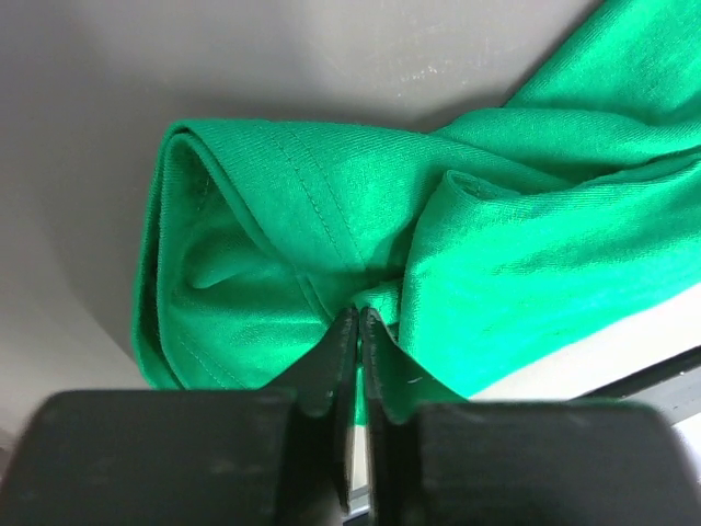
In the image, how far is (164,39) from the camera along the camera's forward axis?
97mm

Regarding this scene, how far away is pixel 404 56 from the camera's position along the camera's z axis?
11.7 cm

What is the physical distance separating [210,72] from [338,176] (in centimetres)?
4.0

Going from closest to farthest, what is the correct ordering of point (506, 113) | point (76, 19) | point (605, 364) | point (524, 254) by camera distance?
point (76, 19), point (506, 113), point (524, 254), point (605, 364)

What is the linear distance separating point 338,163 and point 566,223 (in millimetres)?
82

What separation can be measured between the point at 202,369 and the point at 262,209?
85 mm

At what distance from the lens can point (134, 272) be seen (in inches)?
5.30

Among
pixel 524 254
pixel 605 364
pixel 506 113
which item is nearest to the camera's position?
pixel 506 113

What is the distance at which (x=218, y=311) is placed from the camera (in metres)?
0.146

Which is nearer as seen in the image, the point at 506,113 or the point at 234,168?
the point at 234,168

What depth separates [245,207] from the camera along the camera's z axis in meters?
0.104

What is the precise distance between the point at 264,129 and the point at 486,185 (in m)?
0.066

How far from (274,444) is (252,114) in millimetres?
101

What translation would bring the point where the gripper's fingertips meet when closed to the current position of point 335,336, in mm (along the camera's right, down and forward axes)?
(-6, 0, -36)

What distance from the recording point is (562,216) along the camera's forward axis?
0.136 m

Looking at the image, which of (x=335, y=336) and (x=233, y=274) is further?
(x=233, y=274)

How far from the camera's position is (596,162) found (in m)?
0.140

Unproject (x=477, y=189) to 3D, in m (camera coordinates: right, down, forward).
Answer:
(0.036, -0.022, 0.126)

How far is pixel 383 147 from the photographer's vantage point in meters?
0.114

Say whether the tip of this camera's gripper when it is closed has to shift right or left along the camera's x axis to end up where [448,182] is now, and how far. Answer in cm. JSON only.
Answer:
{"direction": "right", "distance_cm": 2.5}

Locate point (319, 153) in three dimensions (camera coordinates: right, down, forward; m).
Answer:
(-0.009, -0.027, 0.106)

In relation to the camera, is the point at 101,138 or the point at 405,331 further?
the point at 405,331

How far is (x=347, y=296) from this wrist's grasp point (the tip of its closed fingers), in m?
0.009

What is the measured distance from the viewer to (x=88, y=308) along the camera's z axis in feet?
0.452

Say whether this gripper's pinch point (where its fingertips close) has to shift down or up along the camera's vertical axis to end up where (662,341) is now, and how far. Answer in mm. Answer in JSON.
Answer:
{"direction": "down", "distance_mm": 38}

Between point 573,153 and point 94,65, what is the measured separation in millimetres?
136

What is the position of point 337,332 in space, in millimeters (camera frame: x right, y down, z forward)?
(-5, 19, 117)
